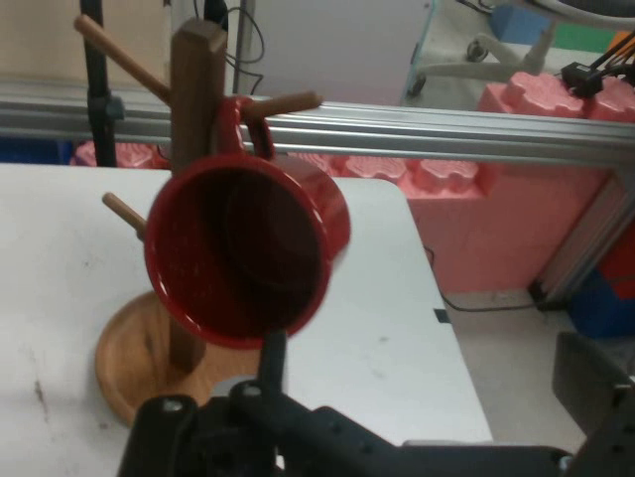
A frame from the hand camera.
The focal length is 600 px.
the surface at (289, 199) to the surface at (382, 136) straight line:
58.9cm
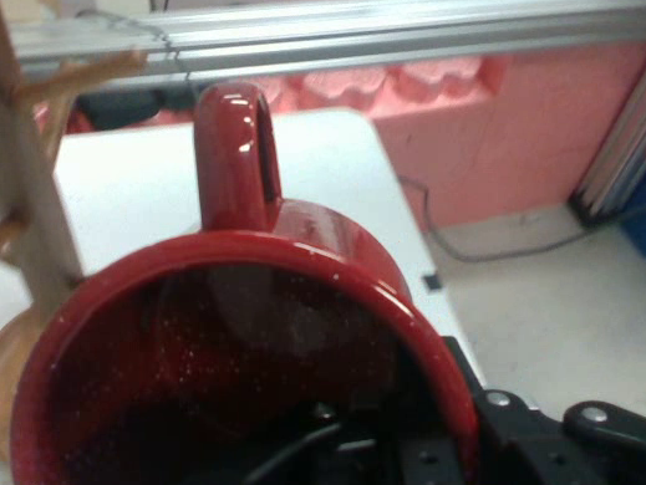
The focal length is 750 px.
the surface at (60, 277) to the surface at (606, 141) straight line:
113.8cm
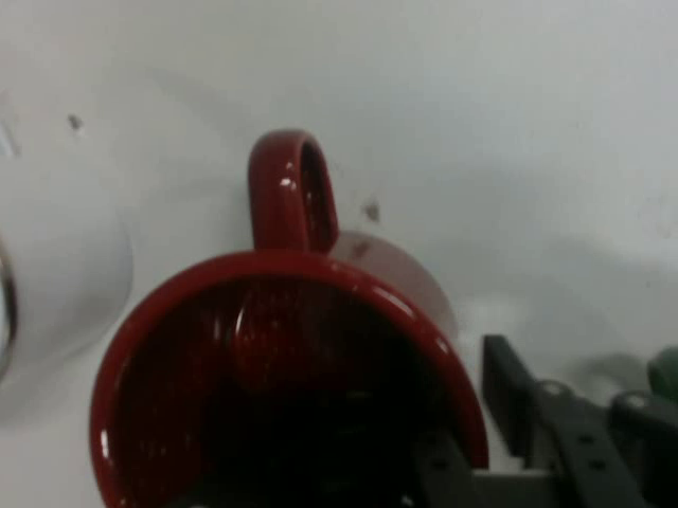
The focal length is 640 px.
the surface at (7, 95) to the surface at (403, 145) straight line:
15.0cm
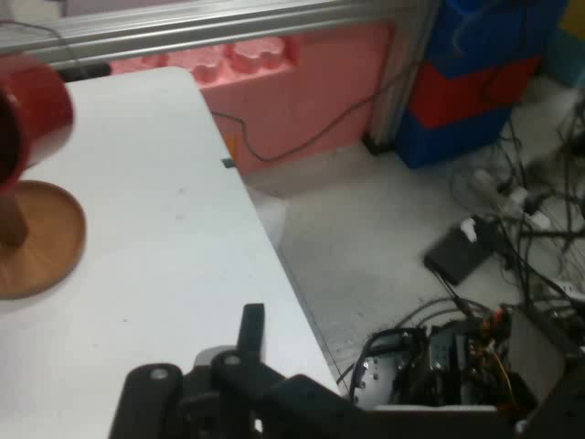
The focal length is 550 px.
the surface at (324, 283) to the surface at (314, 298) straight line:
4.7cm
